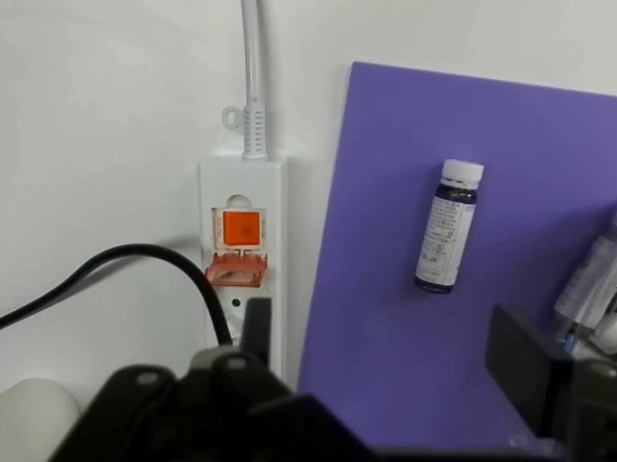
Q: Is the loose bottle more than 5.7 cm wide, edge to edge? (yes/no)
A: No.
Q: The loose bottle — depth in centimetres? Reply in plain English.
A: Roughly 31.9 cm.
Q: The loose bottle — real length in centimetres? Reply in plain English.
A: Approximately 7.8 cm.
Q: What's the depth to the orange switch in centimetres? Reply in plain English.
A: I'd say 31.9 cm.
